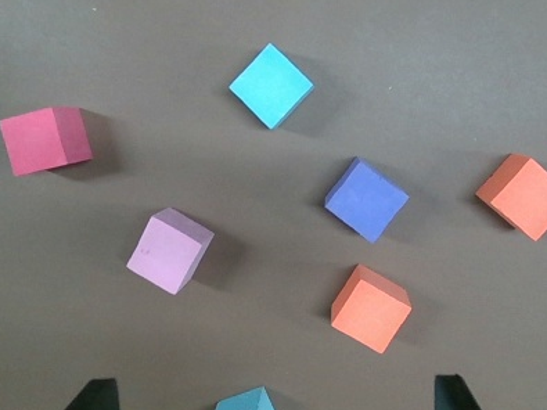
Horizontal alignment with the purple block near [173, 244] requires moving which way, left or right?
left
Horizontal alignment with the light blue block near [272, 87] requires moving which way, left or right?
left
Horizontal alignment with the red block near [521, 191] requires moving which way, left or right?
right
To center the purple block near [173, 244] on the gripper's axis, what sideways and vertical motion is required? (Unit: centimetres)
left 12.8, down 4.3
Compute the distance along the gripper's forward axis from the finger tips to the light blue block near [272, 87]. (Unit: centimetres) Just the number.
37.5
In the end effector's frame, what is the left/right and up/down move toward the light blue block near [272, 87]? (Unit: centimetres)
left 2.6, up 11.4
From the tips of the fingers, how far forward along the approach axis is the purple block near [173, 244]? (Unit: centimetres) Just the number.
38.4
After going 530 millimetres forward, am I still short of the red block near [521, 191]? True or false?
False.
